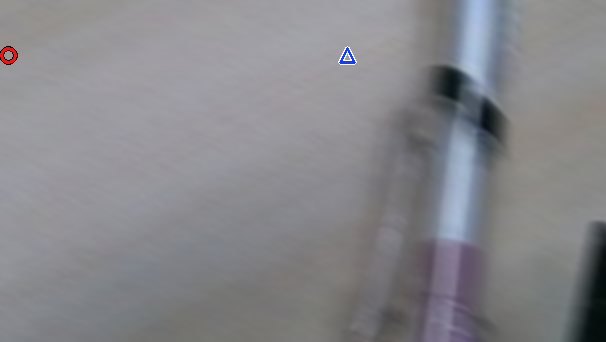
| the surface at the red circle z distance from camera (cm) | 11.6 |
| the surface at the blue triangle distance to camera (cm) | 12.8 |
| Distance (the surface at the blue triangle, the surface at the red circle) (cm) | 5.7 |
